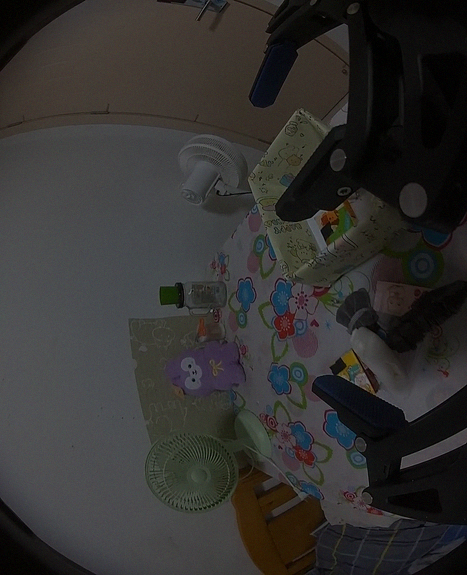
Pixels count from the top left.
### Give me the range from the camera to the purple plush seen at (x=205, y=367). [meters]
0.544 metres.

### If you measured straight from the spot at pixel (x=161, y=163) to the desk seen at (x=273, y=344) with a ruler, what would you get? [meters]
0.952 metres.

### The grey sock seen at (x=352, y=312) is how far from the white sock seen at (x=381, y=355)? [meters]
0.075 metres.

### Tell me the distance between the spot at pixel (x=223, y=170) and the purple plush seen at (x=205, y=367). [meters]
0.680 metres.

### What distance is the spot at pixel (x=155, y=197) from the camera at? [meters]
0.801 metres.

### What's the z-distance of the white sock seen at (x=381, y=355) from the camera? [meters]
0.192 metres.

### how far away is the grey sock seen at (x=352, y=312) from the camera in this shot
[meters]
0.256 metres.

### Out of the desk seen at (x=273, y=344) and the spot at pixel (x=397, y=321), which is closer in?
The spot at pixel (x=397, y=321).

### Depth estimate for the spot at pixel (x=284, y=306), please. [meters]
0.423 metres.

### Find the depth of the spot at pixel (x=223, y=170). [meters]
0.752 metres.

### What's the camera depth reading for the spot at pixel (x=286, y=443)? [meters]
0.411 metres.

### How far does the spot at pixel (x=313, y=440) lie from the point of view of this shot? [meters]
0.344 metres.

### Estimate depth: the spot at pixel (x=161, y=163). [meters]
0.882 metres.

